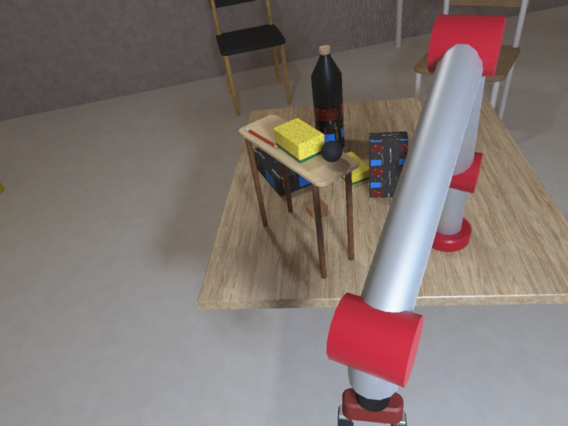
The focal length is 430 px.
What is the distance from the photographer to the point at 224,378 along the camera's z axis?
1511 mm

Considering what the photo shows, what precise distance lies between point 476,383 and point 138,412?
3.702 feet

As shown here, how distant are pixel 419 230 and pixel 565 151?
88.25 inches

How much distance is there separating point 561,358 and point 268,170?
115.2 cm

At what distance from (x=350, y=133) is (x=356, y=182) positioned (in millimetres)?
276

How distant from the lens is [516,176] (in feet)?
3.714

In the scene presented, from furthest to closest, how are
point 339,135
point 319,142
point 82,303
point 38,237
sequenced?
point 38,237 > point 82,303 > point 339,135 > point 319,142

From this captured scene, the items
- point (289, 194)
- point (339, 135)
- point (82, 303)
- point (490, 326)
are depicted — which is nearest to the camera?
point (289, 194)

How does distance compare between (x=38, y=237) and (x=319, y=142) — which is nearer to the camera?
(x=319, y=142)

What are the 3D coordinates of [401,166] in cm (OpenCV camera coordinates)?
(29.2, -11.5, 106.4)

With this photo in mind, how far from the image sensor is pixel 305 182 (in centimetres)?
120.1

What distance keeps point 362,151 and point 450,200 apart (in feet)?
1.531

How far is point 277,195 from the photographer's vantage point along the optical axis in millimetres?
1198

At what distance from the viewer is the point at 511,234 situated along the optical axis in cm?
97.5

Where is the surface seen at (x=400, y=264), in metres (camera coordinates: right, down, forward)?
(0.132, 0.059, 0.489)

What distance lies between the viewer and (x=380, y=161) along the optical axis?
106.2cm

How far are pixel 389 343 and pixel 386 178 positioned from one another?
0.698m

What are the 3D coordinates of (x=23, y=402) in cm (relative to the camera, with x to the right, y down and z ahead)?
(-93.5, 68.0, 153.9)

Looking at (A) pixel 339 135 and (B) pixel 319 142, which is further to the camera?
(A) pixel 339 135

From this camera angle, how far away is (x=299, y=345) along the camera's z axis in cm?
157.6

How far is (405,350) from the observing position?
0.441 m

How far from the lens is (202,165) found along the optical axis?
261.7 cm
